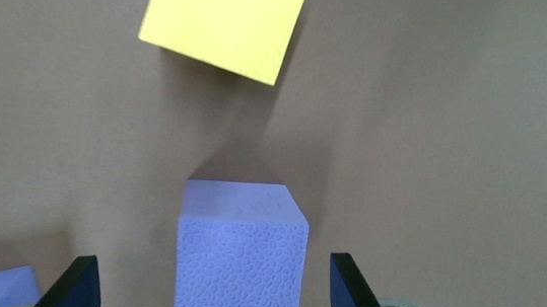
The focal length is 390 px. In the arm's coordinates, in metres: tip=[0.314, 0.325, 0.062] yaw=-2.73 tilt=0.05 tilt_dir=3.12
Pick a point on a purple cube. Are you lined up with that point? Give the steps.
Purple cube: at (238, 259)
Going straight down, the gripper lands at: (215, 252)
Offset right in the picture ≈ 0.010 m
Offset up in the picture ≈ -0.003 m
Picture right, in the arm's axes = (cos(yaw), sin(yaw)) = (cos(-2.73), sin(-2.73)) = (-0.916, -0.400)
Picture up, in the arm's axes = (-sin(yaw), cos(yaw)) = (0.400, -0.916)
Move = offset right × picture right + offset up × picture up = 0.010 × (-0.916, -0.400) + (-0.003) × (0.400, -0.916) = (-0.010, -0.001) m
Target = tip + move = (0.314, 0.325) + (-0.010, -0.001) = (0.304, 0.324) m
Distance to move = √((-0.010)² + (-0.001)²) = 0.010 m
Lined up (within 0.02 m)? 0.010 < 0.02, so yes
